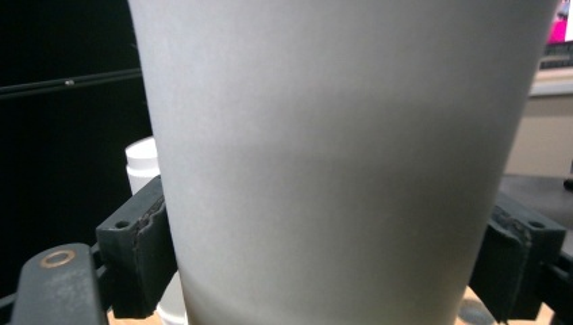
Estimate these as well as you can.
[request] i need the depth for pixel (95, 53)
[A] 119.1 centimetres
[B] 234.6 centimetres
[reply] A
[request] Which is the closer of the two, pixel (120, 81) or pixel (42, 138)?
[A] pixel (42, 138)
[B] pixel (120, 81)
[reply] A
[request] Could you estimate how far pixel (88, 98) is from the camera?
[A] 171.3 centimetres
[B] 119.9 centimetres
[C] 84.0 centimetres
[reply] B
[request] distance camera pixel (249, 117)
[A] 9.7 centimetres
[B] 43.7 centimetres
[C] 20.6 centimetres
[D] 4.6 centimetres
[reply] D
